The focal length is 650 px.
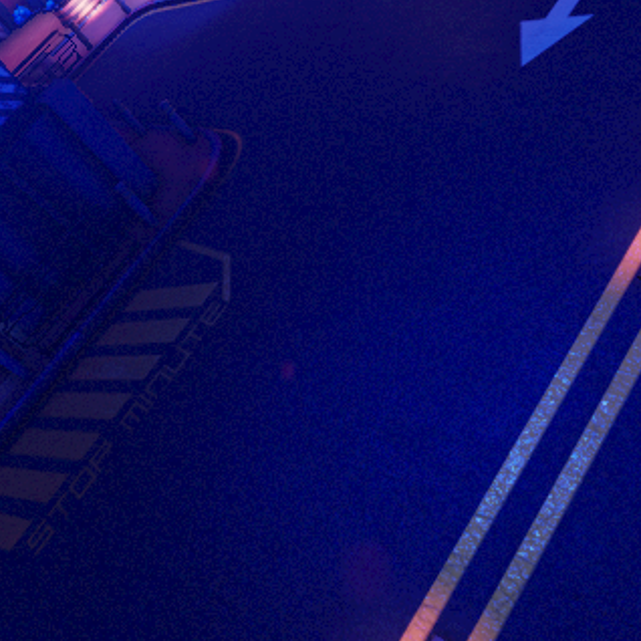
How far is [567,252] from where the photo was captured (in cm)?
740

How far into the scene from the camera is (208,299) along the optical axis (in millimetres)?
10057

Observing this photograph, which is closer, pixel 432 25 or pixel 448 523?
pixel 448 523

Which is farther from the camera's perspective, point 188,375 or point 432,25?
point 432,25

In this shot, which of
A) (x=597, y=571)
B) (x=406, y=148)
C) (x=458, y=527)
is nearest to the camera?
(x=597, y=571)

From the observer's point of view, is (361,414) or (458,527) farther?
(361,414)

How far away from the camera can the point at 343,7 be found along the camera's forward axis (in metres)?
13.9

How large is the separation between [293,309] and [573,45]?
18.0 feet

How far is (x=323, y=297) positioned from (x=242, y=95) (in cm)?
696

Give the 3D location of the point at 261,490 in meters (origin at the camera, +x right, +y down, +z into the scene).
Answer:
(-0.71, 1.93, 7.48)

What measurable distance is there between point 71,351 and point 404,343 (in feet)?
20.4

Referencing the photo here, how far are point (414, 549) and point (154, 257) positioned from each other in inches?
290

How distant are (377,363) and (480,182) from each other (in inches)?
114

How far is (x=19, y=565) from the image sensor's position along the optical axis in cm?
863

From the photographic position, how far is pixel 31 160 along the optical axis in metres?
10.9

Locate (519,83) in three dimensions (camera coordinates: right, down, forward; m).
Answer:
(2.82, -3.45, 9.48)

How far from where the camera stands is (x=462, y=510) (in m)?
6.28

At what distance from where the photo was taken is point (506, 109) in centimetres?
927

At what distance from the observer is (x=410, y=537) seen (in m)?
6.37

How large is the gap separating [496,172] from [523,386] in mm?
3240

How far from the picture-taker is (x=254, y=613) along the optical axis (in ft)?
21.8

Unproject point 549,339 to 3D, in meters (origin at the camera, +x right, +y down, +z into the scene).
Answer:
(2.29, 0.17, 6.89)

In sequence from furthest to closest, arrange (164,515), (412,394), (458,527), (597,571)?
(164,515) → (412,394) → (458,527) → (597,571)
